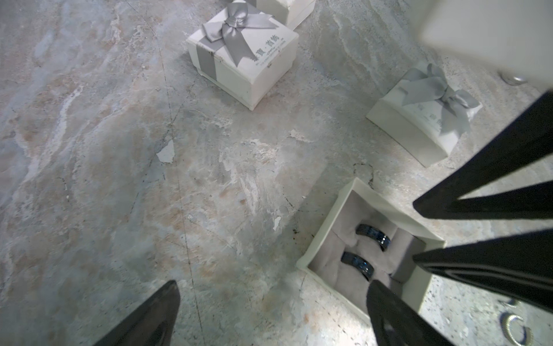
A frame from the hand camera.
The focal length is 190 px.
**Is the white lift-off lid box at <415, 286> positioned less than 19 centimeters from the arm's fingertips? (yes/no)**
Yes

